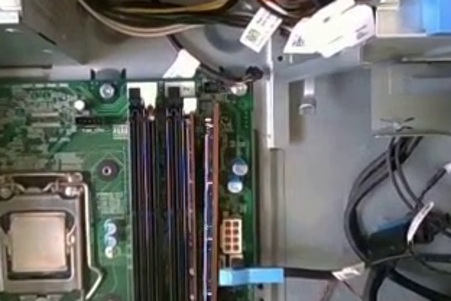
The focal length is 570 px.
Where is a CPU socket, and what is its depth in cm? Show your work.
Location: (42, 206)
Opposite edges: (40, 172), (51, 294)
Apparent size = sqrt((51 - 40)^2 + (294 - 172)^2) = 122 px
Real size: about 6.7 cm
Distance from the camera = focal length * real size / apparent size = 570 * 6.7 / 122 = 31.3 cm
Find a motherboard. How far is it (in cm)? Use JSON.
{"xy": [16, 226], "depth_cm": 31.0}
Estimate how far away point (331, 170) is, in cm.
33.4
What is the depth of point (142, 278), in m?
0.313
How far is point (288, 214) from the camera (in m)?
0.335
